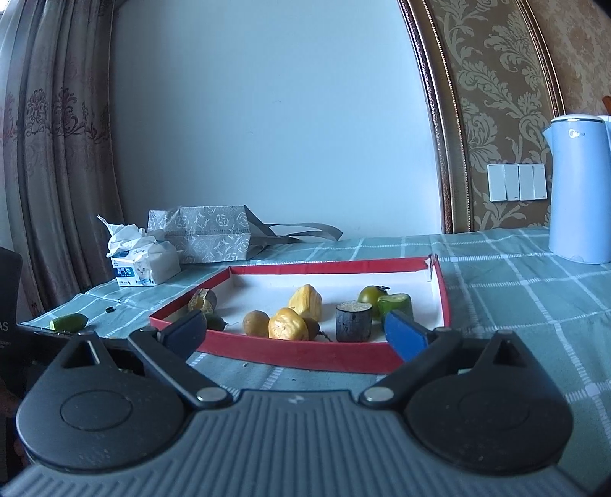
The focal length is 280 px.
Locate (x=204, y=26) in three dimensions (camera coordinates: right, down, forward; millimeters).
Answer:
(-331, -802, 787)

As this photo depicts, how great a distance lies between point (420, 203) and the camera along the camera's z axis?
0.705 metres

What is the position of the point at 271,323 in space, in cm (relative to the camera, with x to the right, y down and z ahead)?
(-2.1, 7.2, 25.1)

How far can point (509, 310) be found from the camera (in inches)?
9.20

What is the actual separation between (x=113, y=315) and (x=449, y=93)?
2.692 ft

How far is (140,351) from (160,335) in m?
0.016

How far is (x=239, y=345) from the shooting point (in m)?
0.243

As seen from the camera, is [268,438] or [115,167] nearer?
[268,438]

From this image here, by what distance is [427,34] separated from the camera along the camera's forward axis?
19.68 inches

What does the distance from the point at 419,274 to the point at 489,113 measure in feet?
1.599

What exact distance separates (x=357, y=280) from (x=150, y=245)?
402mm

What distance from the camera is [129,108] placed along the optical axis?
0.993m

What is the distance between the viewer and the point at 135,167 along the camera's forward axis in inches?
41.14

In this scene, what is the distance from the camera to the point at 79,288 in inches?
33.27

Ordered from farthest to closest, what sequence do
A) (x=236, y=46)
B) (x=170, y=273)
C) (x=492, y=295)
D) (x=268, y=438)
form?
1. (x=236, y=46)
2. (x=170, y=273)
3. (x=492, y=295)
4. (x=268, y=438)

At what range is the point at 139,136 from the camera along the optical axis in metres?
1.003

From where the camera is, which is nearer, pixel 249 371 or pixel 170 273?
pixel 249 371

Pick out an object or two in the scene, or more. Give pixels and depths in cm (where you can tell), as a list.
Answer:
- tray (301,353): 21.8 cm
- blue kettle (578,189)
